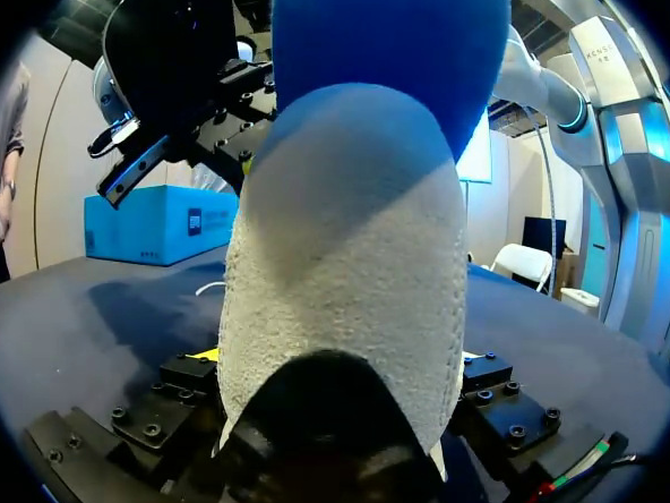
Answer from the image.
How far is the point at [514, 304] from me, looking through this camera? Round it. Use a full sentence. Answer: Seen from the camera, the point at [514, 304] lies at a depth of 10 in.
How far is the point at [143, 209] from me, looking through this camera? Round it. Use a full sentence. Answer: Seen from the camera, the point at [143, 209] lies at a depth of 13 in.
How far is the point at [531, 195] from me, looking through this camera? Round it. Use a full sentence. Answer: Seen from the camera, the point at [531, 195] lies at a depth of 77 in.
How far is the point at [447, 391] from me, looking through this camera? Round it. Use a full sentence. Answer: Seen from the camera, the point at [447, 391] lies at a depth of 2 in.
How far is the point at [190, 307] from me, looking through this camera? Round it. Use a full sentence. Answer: Seen from the camera, the point at [190, 307] lies at a depth of 8 in.
